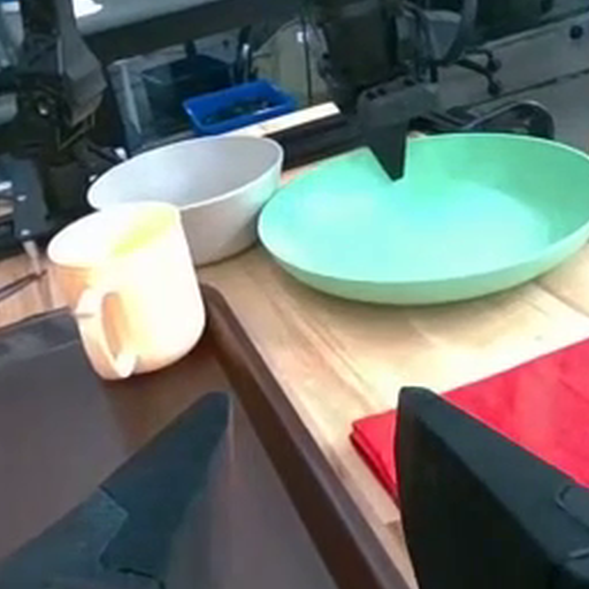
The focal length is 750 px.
> Relative to the beige cup, is the bowl seen at 438,235 on the left or the right in the image?
A: right
B: left
A: right
> Is the beige cup narrow enough to grasp if the fingers open to 17 cm?
A: No
B: Yes
B: Yes
